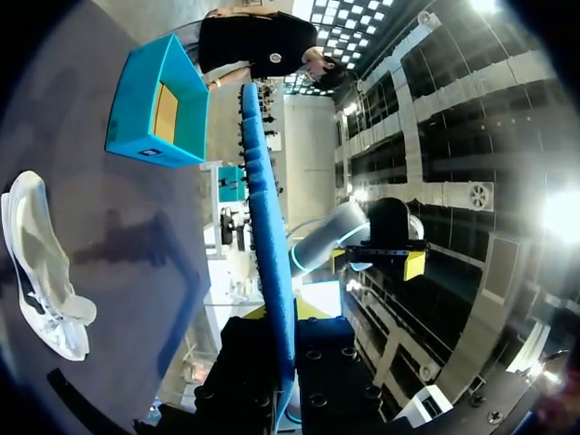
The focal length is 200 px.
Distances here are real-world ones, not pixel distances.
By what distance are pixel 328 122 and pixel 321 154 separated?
4.992ft

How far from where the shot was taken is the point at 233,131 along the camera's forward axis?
498.5 centimetres

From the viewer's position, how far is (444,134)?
3538 millimetres

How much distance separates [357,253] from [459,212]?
511.8cm

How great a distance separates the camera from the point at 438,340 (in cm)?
340.7

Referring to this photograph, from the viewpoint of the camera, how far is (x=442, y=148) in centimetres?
369.3

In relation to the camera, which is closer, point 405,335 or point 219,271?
point 219,271

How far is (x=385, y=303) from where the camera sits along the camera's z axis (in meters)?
5.732

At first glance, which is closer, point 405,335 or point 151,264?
point 151,264

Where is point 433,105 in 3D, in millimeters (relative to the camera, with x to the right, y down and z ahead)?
(3810, -3019, 3567)

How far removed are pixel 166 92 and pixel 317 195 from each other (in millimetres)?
7356

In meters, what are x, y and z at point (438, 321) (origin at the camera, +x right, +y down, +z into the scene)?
(4.057, 2.798, 3.631)

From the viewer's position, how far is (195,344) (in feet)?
6.539

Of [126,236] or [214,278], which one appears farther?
[214,278]

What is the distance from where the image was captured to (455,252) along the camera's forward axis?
3.552 m

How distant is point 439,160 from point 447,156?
0.903ft

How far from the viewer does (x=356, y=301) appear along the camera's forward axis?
706.6 cm

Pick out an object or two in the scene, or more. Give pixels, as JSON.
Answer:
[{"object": "insole", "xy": [268, 227]}, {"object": "sneaker", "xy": [42, 265]}]
